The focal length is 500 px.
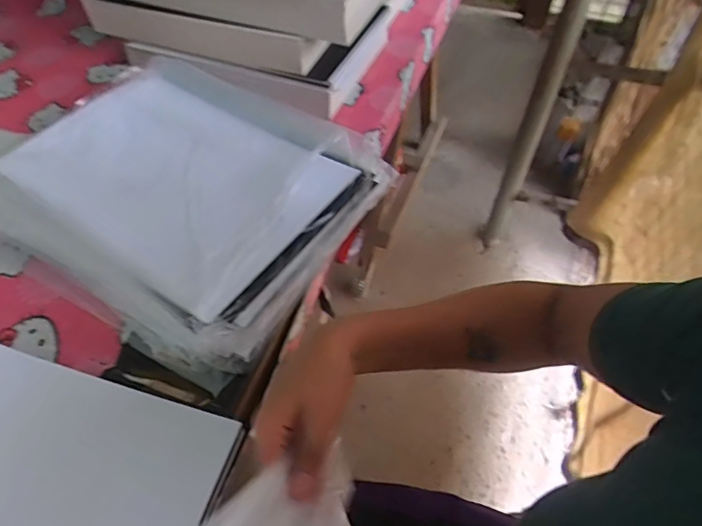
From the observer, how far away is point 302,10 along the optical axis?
669 mm

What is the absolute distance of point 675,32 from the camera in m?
2.080

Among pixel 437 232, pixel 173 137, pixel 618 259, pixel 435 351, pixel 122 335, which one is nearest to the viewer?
pixel 435 351

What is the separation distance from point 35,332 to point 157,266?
0.166 m

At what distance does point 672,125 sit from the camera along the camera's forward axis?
1.423 m

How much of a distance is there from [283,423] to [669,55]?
2.460 m

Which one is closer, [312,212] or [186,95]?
[312,212]

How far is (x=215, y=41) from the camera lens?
764 millimetres

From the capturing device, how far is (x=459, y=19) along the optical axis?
1905 mm

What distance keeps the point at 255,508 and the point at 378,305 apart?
4.572 ft

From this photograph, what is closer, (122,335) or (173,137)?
(122,335)

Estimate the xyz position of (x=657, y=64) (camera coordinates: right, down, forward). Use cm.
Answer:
(128.9, -84.1, 220.0)

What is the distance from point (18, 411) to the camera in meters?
0.480

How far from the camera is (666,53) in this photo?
2.101 meters

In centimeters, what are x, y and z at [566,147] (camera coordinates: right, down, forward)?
(98.4, -53.1, 236.1)

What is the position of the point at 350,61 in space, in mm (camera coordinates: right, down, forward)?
(-2, -418, 1042)

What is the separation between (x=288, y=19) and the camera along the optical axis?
2.266 ft

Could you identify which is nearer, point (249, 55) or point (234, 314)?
point (234, 314)

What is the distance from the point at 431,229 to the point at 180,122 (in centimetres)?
139.5

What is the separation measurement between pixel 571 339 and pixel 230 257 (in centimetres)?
33.0

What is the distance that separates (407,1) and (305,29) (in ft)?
1.360

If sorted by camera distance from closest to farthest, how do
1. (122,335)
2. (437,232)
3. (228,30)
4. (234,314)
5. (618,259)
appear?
(234,314) → (122,335) → (228,30) → (618,259) → (437,232)

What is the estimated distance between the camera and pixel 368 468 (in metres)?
1.297
